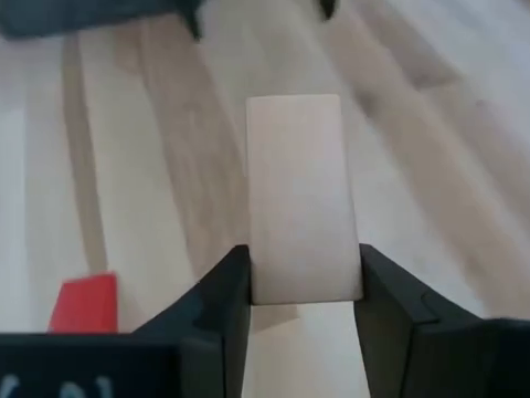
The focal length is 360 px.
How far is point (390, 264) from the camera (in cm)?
8.9
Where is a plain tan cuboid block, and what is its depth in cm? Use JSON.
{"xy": [305, 255], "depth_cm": 9.2}
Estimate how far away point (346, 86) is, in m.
0.250
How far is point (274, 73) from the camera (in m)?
0.258
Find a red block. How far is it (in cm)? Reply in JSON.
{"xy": [84, 314], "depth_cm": 17.7}
